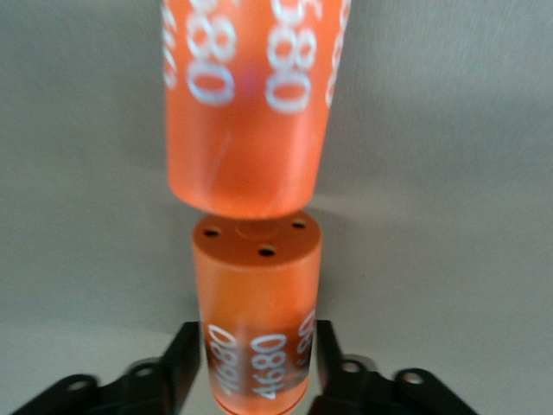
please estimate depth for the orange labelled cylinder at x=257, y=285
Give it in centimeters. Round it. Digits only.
10
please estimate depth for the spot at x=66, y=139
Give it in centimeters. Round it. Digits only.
12
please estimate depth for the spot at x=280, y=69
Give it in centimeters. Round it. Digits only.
7
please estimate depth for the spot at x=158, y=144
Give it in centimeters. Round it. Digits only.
12
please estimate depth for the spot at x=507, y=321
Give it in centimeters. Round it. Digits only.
17
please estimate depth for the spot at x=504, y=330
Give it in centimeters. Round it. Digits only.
17
